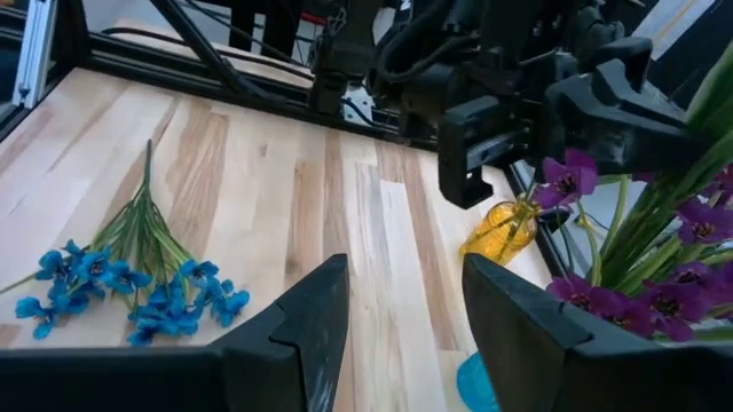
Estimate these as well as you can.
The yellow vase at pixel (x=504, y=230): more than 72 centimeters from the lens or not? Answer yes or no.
No
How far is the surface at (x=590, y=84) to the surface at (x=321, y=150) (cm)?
~42.1 centimeters
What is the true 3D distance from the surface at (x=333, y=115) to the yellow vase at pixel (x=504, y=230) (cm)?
~33.2 centimeters
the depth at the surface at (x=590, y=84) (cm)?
~21.0 centimeters
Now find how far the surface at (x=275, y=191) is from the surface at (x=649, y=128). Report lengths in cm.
~40.6 centimeters
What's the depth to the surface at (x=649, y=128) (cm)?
~18.7 centimeters
